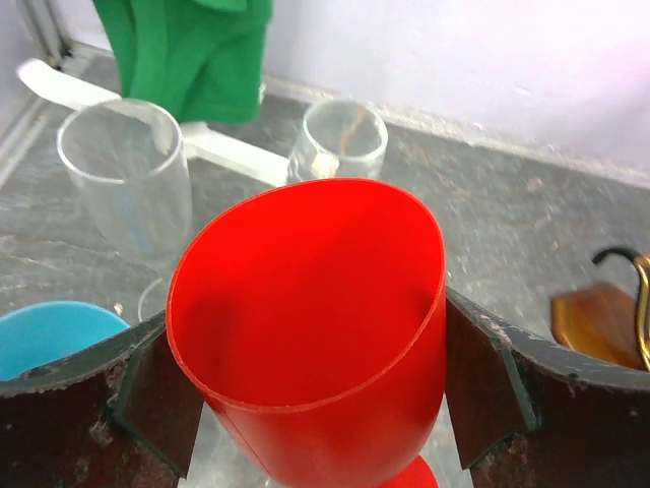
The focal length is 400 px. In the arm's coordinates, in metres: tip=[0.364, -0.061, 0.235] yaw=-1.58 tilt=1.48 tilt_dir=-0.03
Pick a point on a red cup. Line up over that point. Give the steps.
Red cup: pixel (306, 305)
Spot straight below the gripper: (320, 304)
Offset right in the picture ≈ -0.005 m
Offset up in the picture ≈ 0.000 m
Picture right, in the arm's axes = (cos(yaw), sin(yaw)) = (cos(-1.58), sin(-1.58)) = (-0.009, -1.000)
Picture up, in the arm's axes = (-sin(yaw), cos(yaw)) = (1.000, -0.009)
Move = offset right × picture right + offset up × picture up = -0.005 × (-0.009, -1.000) + 0.000 × (1.000, -0.009) = (0.000, 0.005) m
Goal = tip + move = (0.364, -0.061) + (0.000, 0.005) = (0.364, -0.056) m
Length of the move = √(0.000² + 0.005²) = 0.005 m
Lined up already (within 0.02 m)? 0.005 < 0.02, so yes
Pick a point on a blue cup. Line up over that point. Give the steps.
Blue cup: pixel (42, 332)
Spot straight below the gripper: (320, 304)
Offset right in the picture ≈ -0.122 m
Offset up in the picture ≈ 0.001 m
Picture right, in the arm's axes = (cos(yaw), sin(yaw)) = (cos(-1.58), sin(-1.58)) = (-0.009, -1.000)
Picture up, in the arm's axes = (-sin(yaw), cos(yaw)) = (1.000, -0.009)
Move = offset right × picture right + offset up × picture up = -0.122 × (-0.009, -1.000) + 0.001 × (1.000, -0.009) = (0.002, 0.122) m
Goal = tip + move = (0.364, -0.061) + (0.002, 0.122) = (0.366, 0.061) m
Length of the move = √(0.002² + 0.122²) = 0.122 m
Lined up already (within 0.02 m)? 0.122 ≥ 0.02, so no
